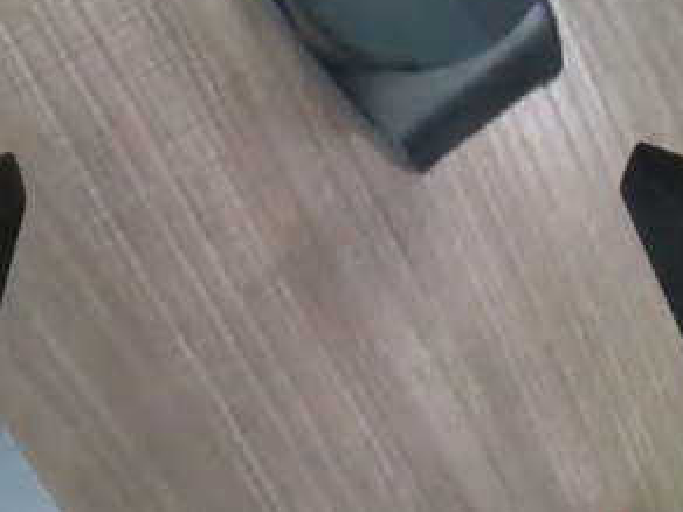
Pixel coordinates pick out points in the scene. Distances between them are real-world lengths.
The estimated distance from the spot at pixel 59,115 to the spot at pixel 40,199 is 1in.
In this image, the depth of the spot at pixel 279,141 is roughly 9in.
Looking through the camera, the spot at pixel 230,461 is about 10in away.
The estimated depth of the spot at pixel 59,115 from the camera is 8in.
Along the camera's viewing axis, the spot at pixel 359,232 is 9in out.
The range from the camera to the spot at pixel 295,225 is 9in.
